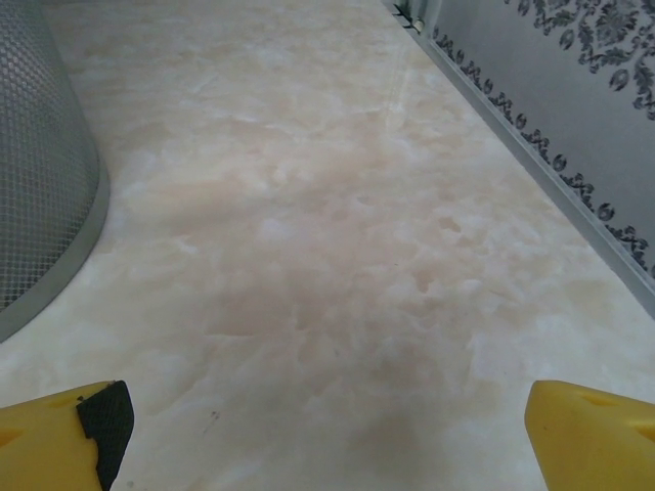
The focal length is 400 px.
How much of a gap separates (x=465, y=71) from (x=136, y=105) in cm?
33.9

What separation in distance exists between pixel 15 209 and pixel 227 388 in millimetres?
117

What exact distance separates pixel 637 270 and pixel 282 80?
313 mm

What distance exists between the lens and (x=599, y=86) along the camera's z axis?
0.302 m

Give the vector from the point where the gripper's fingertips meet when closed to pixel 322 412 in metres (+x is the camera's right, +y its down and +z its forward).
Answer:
(-0.003, 0.037, 0.085)

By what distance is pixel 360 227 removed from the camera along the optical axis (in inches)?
9.61

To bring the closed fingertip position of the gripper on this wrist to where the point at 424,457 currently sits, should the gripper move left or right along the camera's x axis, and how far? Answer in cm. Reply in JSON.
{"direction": "right", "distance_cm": 4.0}

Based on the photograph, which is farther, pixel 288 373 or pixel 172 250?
pixel 172 250

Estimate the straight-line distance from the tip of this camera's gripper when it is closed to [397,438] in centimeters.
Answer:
9.8

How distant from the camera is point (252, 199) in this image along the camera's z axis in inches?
9.91

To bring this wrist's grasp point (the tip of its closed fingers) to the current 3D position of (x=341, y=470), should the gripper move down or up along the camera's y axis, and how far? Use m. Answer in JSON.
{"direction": "down", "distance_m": 0.056}

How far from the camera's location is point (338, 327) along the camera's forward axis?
204 millimetres

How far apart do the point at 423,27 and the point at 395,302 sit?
15.66 inches

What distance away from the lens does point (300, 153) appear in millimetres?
281

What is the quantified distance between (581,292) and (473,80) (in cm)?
29.1

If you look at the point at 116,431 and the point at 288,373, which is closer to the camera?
the point at 116,431

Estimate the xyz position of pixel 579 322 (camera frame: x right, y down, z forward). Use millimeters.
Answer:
(136, 39, 215)

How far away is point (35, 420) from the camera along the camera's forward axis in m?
0.071

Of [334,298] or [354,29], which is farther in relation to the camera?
[354,29]

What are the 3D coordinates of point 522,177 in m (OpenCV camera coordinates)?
(0.137, -0.051, 0.282)

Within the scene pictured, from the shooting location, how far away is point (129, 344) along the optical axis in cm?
19.1

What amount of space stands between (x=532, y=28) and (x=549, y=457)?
1.243 feet

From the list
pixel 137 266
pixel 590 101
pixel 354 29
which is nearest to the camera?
pixel 137 266

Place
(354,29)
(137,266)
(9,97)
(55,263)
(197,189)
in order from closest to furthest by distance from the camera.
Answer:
(9,97), (55,263), (137,266), (197,189), (354,29)

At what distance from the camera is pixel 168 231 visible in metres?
0.232

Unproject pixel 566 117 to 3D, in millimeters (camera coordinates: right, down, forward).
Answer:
(200, -111, 334)

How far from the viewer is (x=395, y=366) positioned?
19.3cm
